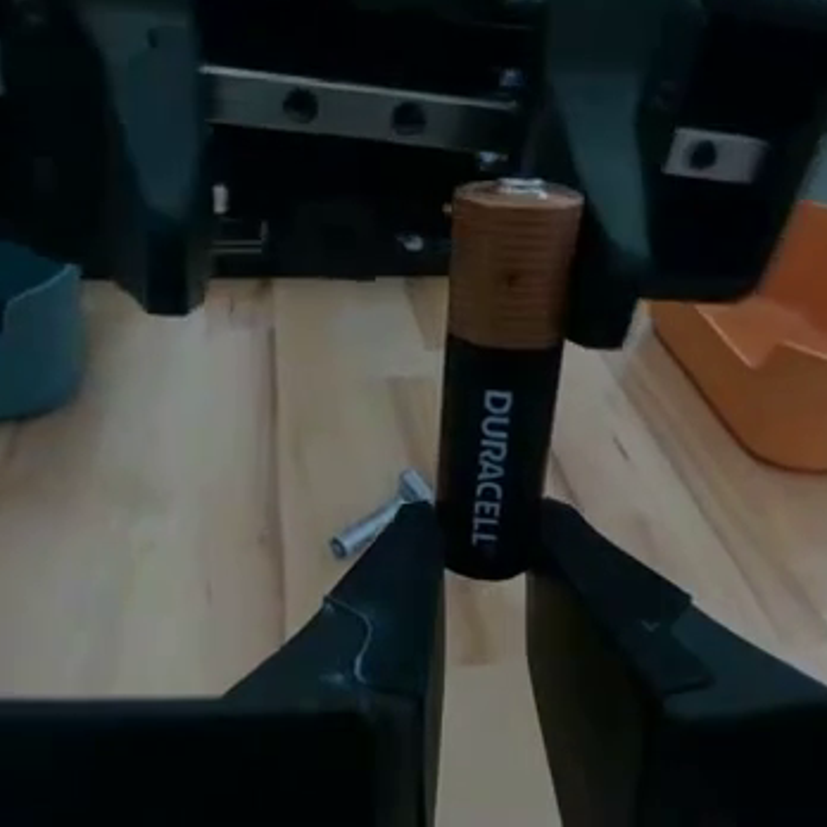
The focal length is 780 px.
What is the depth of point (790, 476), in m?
0.409
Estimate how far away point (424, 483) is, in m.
0.377
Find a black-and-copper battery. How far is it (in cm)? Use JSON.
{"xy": [514, 212], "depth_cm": 8.6}
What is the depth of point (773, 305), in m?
0.544
